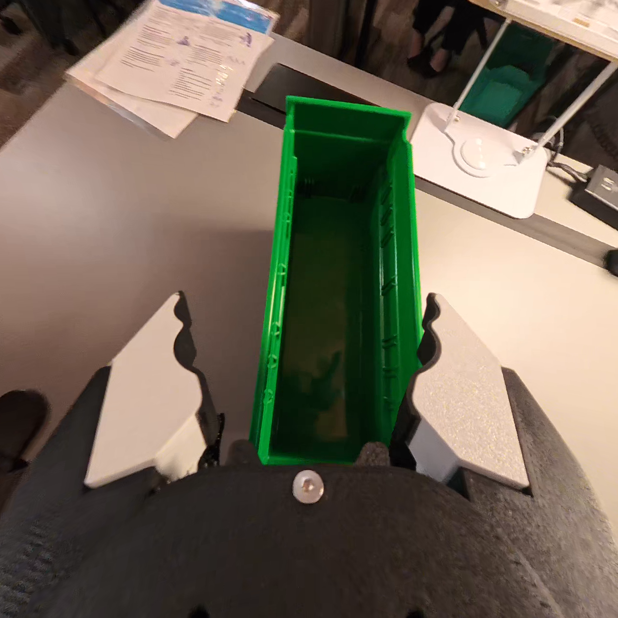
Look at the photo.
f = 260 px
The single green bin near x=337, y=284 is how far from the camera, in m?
0.277 m
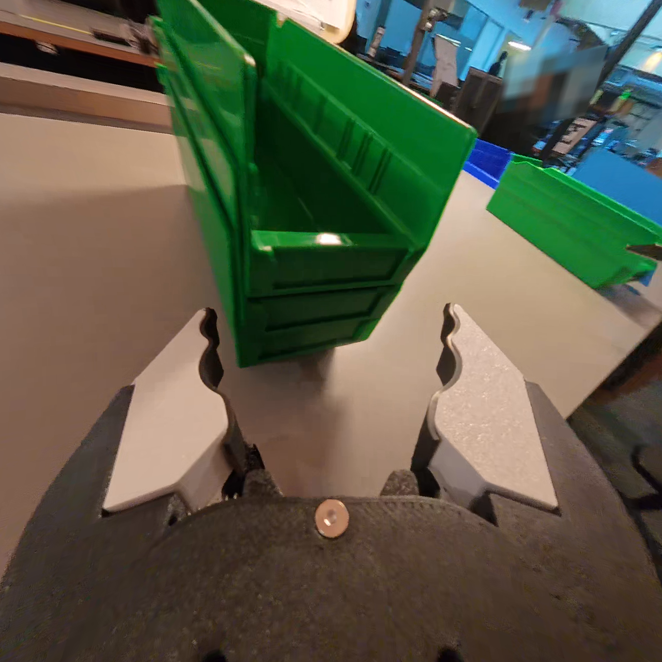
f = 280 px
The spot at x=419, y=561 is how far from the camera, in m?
0.045 m
